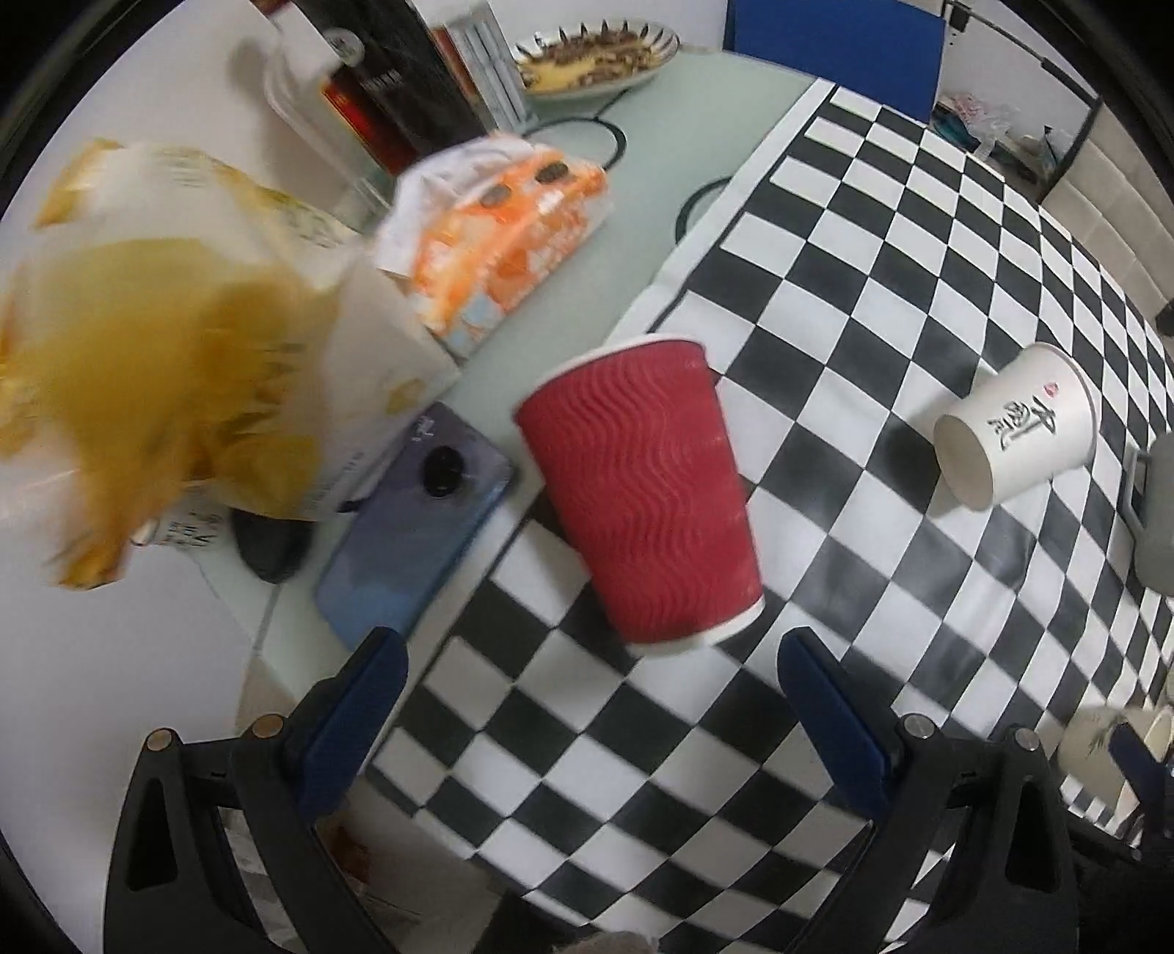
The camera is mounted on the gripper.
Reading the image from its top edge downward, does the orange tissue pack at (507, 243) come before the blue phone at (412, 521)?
yes
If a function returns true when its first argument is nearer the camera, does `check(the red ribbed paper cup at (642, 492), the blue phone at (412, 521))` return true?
yes
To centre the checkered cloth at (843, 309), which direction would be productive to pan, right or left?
right
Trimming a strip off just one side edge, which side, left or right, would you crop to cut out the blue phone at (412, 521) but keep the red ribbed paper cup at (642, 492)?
left
